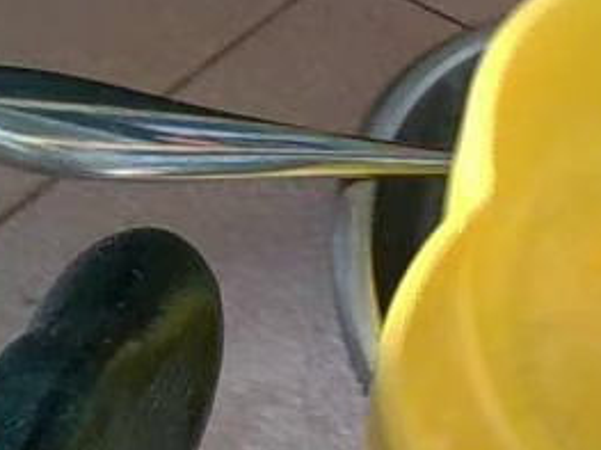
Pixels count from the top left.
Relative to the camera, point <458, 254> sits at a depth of 11.2cm.
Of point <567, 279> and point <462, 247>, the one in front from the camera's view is point <462, 247>.
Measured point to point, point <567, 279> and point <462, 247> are 4.6cm apart.
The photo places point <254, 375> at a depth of 15.7cm.
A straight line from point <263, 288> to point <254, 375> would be 1.9cm long.
